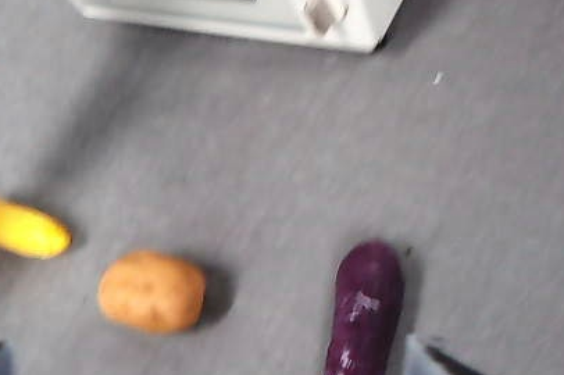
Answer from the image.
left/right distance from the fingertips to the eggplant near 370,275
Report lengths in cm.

10.2 cm to the right

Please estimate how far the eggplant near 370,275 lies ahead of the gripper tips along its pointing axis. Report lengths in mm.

about 260 mm

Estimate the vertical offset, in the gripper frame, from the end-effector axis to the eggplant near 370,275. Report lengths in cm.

10.2 cm down

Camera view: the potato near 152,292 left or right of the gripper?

left

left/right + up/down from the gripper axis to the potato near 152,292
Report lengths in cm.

4.7 cm to the left, 13.3 cm down

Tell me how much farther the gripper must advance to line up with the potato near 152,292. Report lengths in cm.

about 29.9 cm

